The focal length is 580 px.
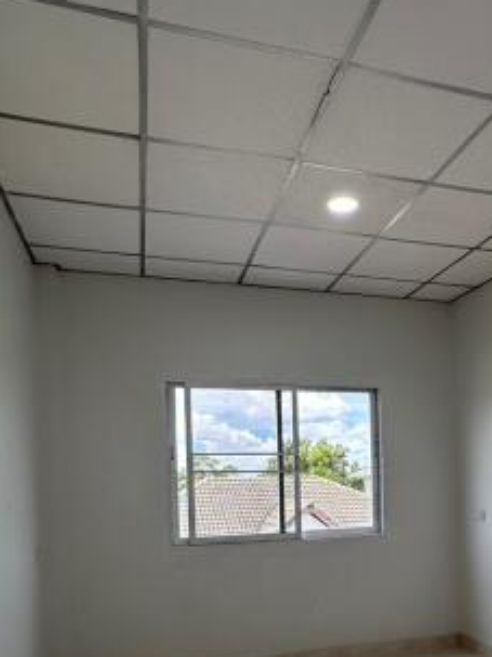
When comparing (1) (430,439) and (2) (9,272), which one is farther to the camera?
(1) (430,439)

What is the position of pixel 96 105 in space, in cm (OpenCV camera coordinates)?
(-54, -80, 273)

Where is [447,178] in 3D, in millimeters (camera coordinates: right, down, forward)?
(1043, -708, 3109)

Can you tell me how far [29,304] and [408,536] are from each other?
127 inches

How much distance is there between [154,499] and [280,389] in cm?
127

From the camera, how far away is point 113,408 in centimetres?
435

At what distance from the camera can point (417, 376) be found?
15.8 ft

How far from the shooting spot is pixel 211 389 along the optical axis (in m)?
4.53

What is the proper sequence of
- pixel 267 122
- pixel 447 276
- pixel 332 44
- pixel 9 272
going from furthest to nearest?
pixel 447 276 → pixel 9 272 → pixel 267 122 → pixel 332 44

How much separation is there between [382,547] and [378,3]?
11.9 feet

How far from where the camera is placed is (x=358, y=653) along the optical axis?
406 cm

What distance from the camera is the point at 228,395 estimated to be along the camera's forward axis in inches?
179

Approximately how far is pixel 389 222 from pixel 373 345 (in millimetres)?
1421

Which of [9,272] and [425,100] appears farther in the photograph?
[9,272]

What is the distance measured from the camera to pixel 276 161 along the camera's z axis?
3053mm

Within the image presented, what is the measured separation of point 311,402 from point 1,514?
8.08 ft

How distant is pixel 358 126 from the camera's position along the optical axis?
2739 mm

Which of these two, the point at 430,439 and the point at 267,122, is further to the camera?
the point at 430,439

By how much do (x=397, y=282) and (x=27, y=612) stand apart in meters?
3.39

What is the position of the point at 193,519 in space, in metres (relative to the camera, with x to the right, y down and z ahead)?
(-0.38, 1.45, 4.26)

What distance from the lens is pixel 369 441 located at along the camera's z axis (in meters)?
4.69

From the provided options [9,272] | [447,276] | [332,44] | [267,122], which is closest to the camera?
[332,44]

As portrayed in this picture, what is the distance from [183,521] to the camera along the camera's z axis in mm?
4244
